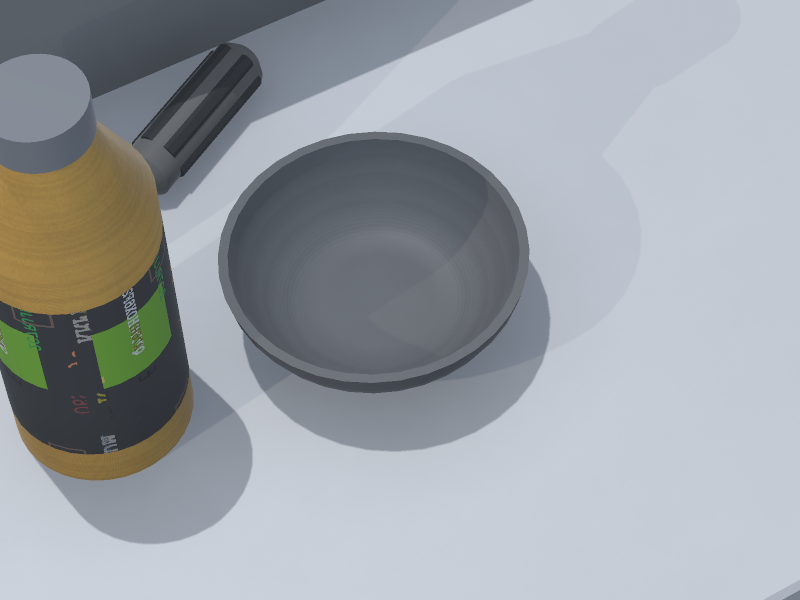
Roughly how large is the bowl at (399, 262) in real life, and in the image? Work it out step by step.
Actual span ~ 9.4 cm
Edge pixels: (218, 262), (528, 262)
Span in the image = 528 - 218 = 310 px
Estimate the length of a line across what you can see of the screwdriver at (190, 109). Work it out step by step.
Actual span ~ 1.9 cm
Edge pixels: (173, 95), (218, 134)
Span in the image = sqrt((218 - 173)**2 + (134 - 95)**2) = 60 px
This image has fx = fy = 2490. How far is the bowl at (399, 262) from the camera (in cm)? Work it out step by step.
Depth = focal length * actual span / span in the image = 2490 * 9.4 / 310 = 75.5 cm
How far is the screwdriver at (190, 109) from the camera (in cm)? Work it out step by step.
Depth = focal length * actual span / span in the image = 2490 * 1.9 / 60 = 78.8 cm
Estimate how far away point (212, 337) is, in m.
0.78
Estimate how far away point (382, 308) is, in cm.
77.8
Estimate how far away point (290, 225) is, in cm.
78.9
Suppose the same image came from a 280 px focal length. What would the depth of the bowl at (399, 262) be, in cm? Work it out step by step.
Depth = focal length * actual span / span in the image = 280 * 9.4 / 310 = 8.5 cm
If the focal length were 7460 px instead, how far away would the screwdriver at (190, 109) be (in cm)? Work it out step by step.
Depth = focal length * actual span / span in the image = 7460 * 1.9 / 60 = 236.2 cm
